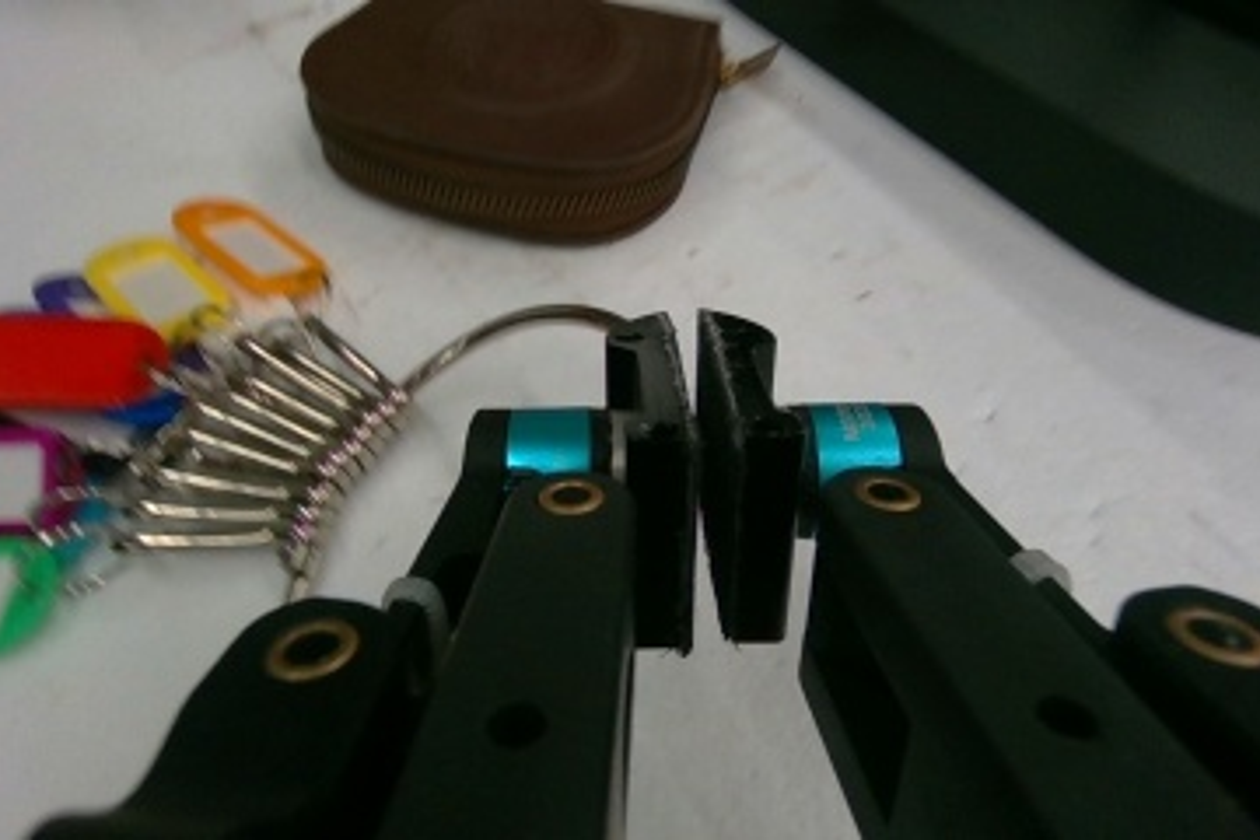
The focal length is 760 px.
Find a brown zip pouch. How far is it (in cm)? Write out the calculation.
Location: (505, 113)
Opposite edges: (313, 120), (705, 120)
Apparent span = 705 - 313 = 392 px
Real span: about 10.1 cm
Depth = focal length * real span / apparent span = 760 * 10.1 / 392 = 19.6 cm
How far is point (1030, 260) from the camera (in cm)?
19.7
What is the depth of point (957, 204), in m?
0.209
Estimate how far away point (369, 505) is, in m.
0.155
